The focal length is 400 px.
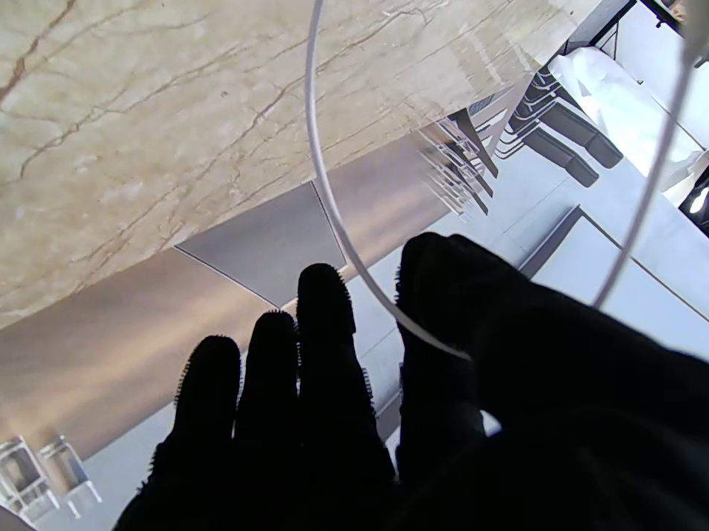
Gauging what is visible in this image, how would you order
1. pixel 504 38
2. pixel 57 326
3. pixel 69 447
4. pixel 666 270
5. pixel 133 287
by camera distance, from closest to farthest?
1. pixel 69 447
2. pixel 57 326
3. pixel 133 287
4. pixel 504 38
5. pixel 666 270

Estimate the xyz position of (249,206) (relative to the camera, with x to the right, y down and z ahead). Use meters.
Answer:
(-0.119, -0.066, 0.450)

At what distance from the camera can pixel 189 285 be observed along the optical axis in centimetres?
43.5

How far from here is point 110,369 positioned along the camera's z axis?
1.202 ft

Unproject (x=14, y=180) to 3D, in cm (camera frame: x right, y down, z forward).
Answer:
(-19.1, -4.8, 21.4)

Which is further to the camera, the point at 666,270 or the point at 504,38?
the point at 666,270

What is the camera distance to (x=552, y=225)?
0.86 m

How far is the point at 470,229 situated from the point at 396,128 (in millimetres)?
228

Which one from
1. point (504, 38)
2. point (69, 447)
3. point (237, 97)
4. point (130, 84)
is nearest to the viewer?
point (130, 84)

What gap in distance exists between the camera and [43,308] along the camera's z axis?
337mm

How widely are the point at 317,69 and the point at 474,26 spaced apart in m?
0.25

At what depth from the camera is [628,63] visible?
13.050 ft

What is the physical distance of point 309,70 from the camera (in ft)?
0.96

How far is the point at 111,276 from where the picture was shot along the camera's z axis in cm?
38.7

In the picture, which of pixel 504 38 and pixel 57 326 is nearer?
pixel 57 326

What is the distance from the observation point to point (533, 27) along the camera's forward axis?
0.61 m

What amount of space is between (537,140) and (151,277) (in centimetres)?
95.6

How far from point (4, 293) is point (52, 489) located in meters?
0.16

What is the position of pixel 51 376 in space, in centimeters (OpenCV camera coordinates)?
(-27.1, 9.9, 34.3)

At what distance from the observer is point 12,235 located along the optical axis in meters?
0.24

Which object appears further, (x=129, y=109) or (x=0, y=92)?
(x=129, y=109)

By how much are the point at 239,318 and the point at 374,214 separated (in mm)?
264

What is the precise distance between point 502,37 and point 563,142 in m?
0.56
